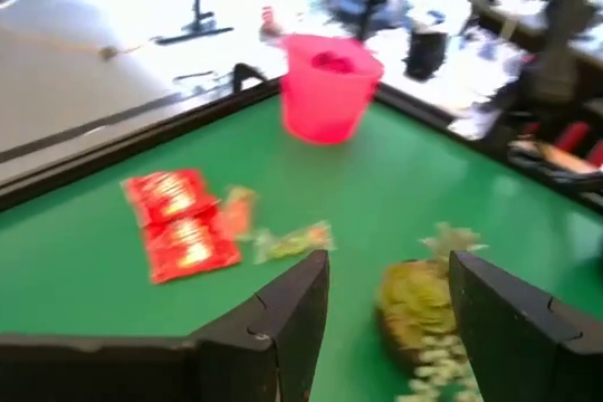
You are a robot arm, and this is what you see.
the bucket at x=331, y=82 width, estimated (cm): 13.0
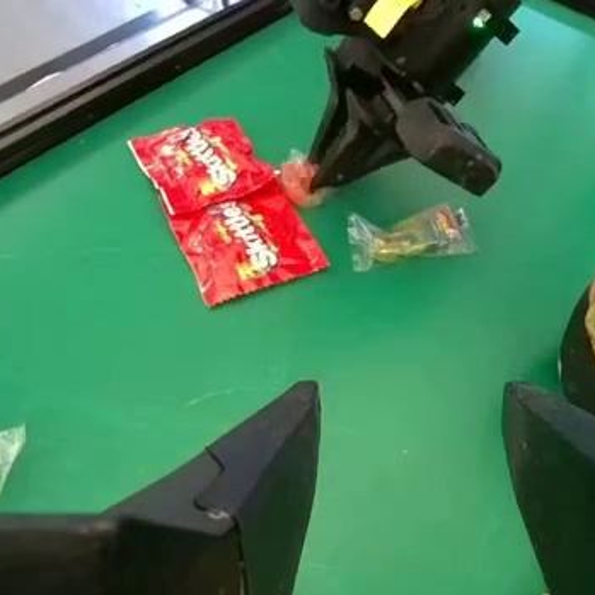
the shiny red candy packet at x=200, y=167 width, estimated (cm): 6.8
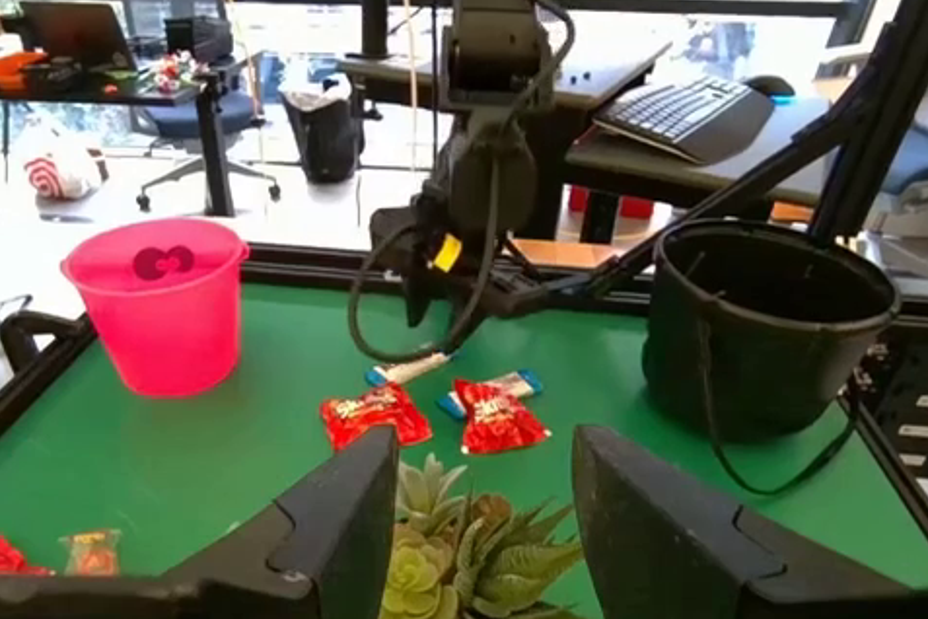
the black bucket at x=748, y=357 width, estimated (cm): 16.7
